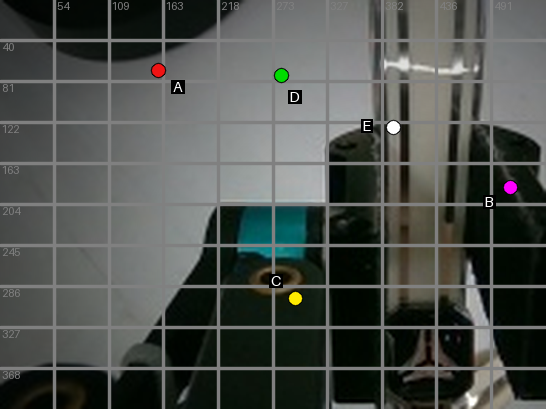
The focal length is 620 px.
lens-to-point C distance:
6.6 centimeters
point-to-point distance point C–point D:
24.9 centimeters
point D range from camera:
30.4 centimeters
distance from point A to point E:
24.7 centimeters
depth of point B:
8.2 centimeters
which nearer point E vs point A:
point E
